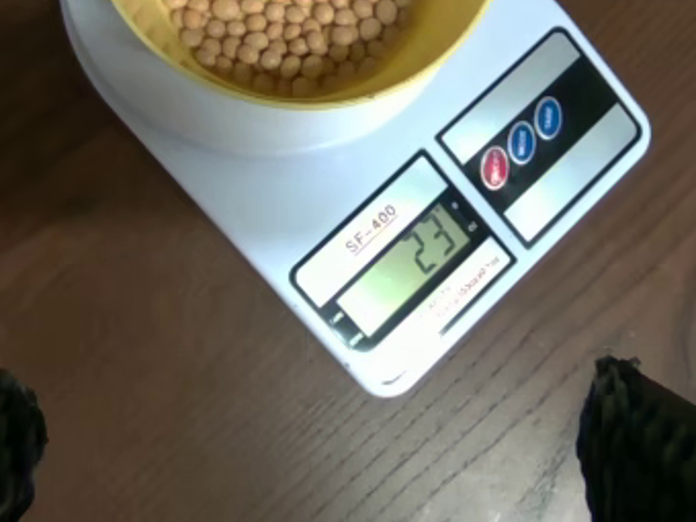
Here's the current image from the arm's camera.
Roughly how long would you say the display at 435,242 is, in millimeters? 52 millimeters
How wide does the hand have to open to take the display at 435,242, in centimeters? 1.8 centimeters
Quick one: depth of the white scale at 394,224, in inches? 9.5 inches
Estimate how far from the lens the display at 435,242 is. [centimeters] 24.3 centimeters
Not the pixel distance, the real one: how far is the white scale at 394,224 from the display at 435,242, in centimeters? 1.7 centimeters
